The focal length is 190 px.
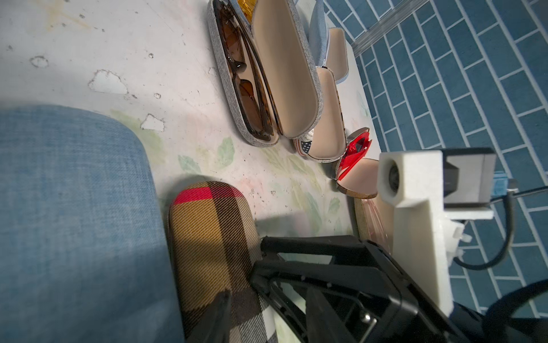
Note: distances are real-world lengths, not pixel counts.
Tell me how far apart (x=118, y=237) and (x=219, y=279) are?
5.7 centimetres

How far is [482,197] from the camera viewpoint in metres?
0.091

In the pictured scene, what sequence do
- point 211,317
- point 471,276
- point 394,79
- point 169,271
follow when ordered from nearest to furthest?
point 211,317 < point 169,271 < point 471,276 < point 394,79

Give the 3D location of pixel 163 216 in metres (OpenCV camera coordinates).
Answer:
(-0.074, 0.023, 0.137)

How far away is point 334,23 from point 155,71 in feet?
2.227

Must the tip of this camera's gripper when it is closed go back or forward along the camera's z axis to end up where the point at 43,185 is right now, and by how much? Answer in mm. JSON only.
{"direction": "back", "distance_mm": 17}

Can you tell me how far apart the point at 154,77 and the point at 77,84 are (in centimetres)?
5.0

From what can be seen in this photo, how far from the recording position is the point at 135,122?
139 mm

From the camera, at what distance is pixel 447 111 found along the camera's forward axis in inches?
20.08

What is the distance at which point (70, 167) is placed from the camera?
3.39 inches

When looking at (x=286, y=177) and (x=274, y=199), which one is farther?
(x=286, y=177)

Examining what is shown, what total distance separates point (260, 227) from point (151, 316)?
0.113 metres

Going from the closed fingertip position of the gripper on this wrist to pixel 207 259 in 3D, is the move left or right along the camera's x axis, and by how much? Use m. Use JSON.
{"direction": "left", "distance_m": 0.037}

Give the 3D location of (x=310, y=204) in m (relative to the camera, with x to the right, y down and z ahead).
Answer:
(0.056, 0.029, 0.259)

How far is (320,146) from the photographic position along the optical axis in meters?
0.261

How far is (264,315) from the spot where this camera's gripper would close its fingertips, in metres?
0.046

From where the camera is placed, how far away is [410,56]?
57.9cm

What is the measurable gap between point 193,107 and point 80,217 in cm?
12.0

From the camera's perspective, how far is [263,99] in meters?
0.199

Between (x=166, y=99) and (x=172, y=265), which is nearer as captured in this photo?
(x=172, y=265)

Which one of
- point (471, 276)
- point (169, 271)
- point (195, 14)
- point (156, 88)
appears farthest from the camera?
point (471, 276)

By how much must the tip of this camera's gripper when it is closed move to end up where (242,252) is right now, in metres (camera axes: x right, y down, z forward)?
(-0.018, -0.005, 0.036)

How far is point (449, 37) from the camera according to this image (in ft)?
1.706

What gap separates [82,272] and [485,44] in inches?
31.65

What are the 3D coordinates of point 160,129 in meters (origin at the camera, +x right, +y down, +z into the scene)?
(-0.084, -0.039, 0.151)

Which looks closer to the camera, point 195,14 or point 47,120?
point 47,120

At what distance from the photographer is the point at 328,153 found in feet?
0.856
